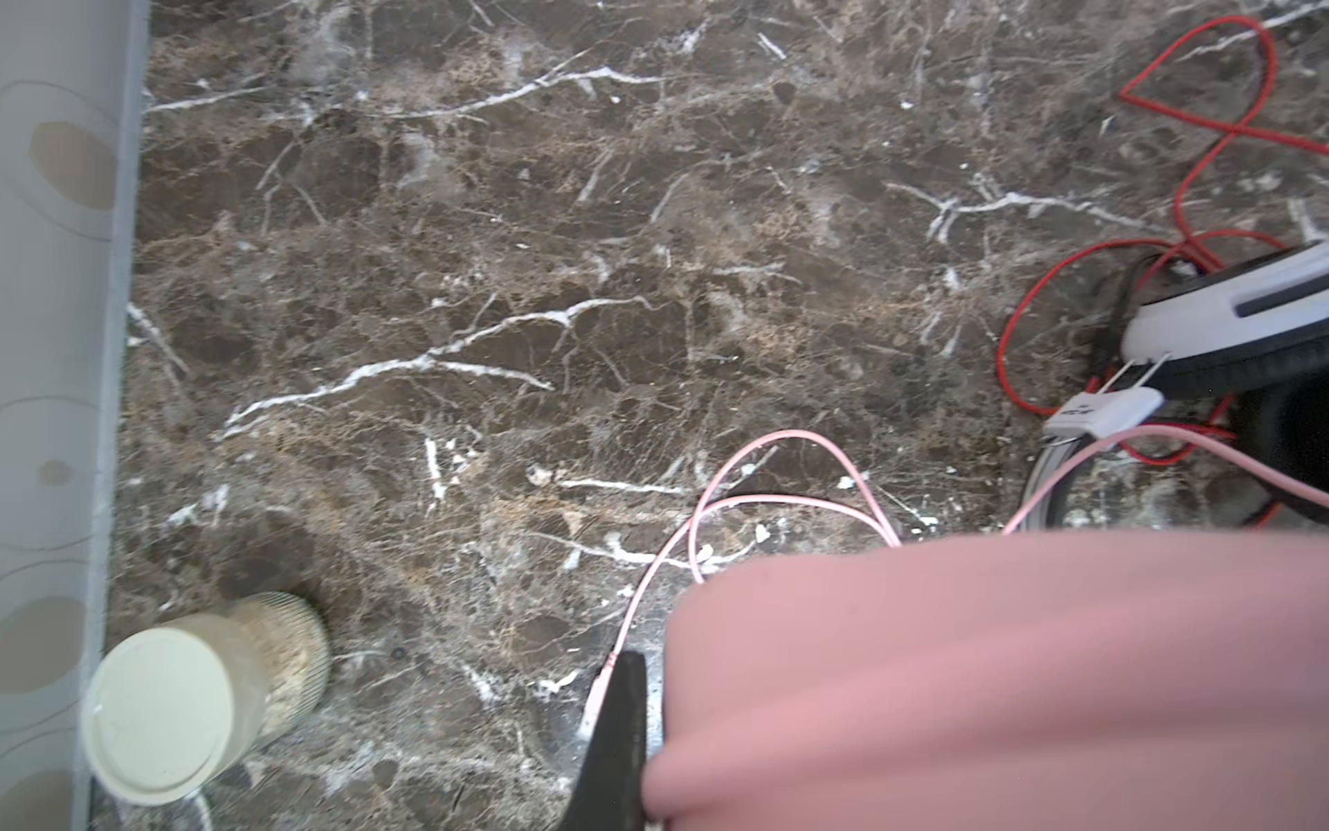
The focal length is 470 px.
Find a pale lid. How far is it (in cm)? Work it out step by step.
Pixel: (164, 718)
Opposite edges: (129, 638), (186, 793)
Apparent span = √((186 − 129)² + (793 − 638)²) = 165 px
Physical span ≈ 7.7 cm
Depth = focal length × physical span ÷ apparent span = 470 × 7.7 ÷ 165 = 21.9 cm
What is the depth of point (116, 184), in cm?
34.7
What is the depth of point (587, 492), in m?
0.31
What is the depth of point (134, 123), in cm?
35.2
